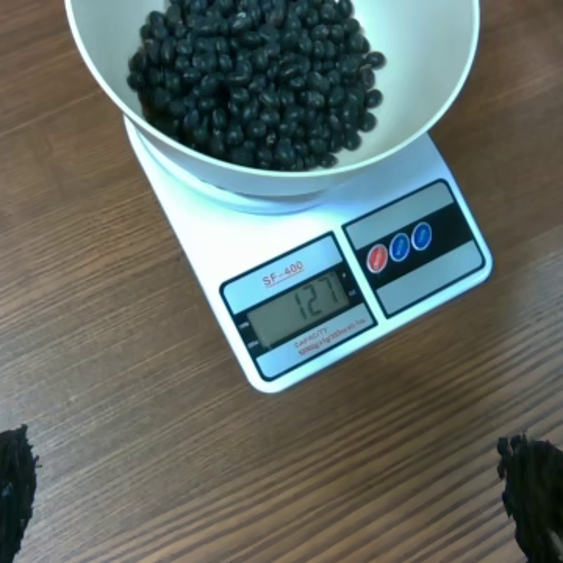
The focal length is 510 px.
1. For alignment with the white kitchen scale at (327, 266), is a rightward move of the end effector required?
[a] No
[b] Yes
b
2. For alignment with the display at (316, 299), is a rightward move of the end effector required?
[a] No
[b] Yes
b
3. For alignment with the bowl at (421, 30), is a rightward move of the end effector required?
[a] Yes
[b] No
a
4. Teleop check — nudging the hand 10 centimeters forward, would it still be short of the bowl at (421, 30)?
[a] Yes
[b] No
a
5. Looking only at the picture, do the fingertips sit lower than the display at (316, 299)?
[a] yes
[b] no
a
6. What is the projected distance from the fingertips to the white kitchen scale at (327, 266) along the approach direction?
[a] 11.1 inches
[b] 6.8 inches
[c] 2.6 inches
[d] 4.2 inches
b
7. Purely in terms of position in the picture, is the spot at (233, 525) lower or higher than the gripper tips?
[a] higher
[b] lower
b
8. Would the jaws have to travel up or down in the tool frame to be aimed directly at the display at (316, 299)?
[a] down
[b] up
a
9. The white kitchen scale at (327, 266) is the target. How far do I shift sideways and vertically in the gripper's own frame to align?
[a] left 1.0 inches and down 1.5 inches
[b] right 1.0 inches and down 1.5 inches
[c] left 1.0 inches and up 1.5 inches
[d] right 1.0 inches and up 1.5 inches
b
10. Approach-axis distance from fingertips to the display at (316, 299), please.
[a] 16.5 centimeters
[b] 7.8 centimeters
a
